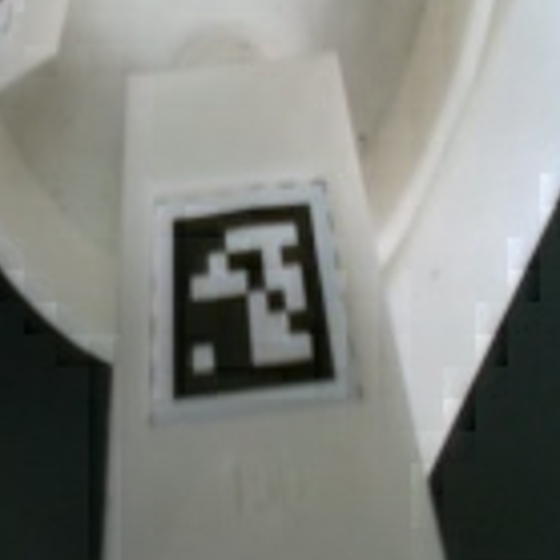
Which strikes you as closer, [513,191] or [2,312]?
[513,191]

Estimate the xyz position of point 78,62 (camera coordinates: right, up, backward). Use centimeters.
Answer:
(-4.2, 2.5, -12.9)

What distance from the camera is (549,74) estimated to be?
11.5 cm

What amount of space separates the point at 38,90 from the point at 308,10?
56mm

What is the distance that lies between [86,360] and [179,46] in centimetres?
5.1

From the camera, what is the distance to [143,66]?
13.0cm

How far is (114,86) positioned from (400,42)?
0.058 metres

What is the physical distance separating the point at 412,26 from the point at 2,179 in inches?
3.22

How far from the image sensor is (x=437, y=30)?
4.73 inches

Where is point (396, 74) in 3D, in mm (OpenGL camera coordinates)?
(23, 23, -131)

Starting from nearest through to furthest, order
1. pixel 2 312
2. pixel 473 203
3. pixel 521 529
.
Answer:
pixel 473 203, pixel 2 312, pixel 521 529

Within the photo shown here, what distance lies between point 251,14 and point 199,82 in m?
0.031

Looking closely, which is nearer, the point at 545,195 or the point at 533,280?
the point at 545,195

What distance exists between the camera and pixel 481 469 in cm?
16.9

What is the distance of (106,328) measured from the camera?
0.124m

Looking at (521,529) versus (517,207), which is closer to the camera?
(517,207)

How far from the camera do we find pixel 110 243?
0.135 meters

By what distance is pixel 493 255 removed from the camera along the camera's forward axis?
0.122 meters

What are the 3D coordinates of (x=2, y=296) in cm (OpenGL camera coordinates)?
(-6.6, -0.2, -14.6)

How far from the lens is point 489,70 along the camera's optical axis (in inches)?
4.49

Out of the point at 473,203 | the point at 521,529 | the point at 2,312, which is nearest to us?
the point at 473,203

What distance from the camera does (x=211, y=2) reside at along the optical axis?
0.419 ft

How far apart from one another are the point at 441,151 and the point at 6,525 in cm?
11.9
